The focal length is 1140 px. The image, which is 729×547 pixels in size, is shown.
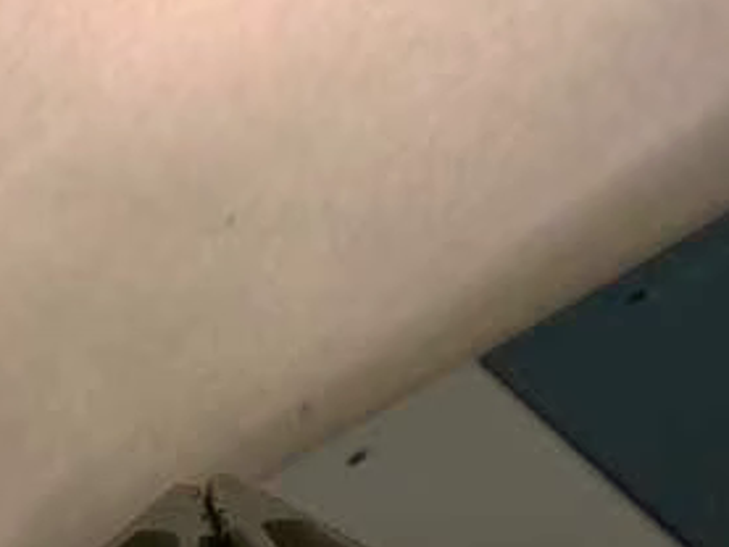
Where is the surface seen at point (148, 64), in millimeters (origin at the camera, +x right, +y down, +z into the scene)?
(-32, -31, 168)

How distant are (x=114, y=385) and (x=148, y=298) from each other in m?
0.016

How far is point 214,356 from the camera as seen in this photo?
186 mm

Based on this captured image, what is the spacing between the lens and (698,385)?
0.536 feet

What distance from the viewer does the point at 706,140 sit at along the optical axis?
7.98 inches

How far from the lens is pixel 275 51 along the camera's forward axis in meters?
0.174

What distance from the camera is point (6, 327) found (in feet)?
0.568

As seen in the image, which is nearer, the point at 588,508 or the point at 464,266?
the point at 588,508

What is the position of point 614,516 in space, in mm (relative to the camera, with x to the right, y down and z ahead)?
(29, 30, 146)

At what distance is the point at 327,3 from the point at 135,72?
0.031 metres

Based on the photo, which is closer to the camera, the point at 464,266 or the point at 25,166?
the point at 25,166

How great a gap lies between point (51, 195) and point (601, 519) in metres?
0.090

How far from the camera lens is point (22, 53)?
162mm

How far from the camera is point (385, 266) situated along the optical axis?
0.191 meters

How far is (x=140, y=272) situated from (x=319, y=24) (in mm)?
47

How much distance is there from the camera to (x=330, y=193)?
0.184 meters

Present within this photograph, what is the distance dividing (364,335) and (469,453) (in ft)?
0.106

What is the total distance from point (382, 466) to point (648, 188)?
6.7 centimetres

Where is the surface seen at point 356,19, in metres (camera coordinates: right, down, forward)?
(-0.002, -0.038, 0.177)

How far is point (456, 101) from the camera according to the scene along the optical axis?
18.6 cm
